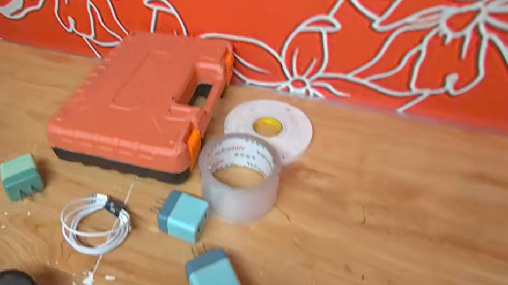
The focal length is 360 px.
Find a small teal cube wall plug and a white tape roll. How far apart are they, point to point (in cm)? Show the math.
Small teal cube wall plug: at (20, 176), depth ≈ 43.4 cm
White tape roll: at (274, 113), depth ≈ 54.1 cm
Gap across the image ≈ 33.6 cm
Depth gap = 54.1 - 43.4 = 10.7 cm
Straight-line distance = √(gap across the image² + depth gap²) = √(33.6² + 10.7²) = 35.3 cm
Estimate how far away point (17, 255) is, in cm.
38.7
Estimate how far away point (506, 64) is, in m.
0.505
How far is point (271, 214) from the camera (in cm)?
41.9
